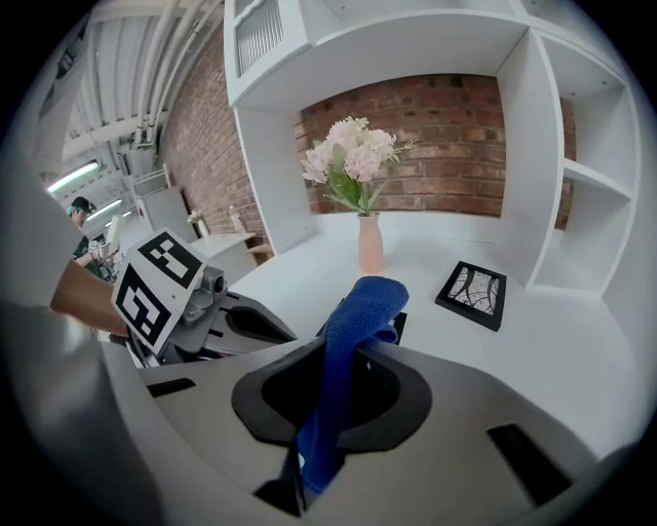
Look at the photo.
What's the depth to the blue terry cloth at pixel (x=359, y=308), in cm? 10.0
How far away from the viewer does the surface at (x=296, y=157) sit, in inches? 20.7
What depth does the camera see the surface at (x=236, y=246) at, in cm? 90.0
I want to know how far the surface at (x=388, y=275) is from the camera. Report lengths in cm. 33.1
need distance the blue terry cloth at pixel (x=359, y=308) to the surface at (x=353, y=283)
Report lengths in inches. 9.2
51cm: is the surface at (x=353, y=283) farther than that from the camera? no
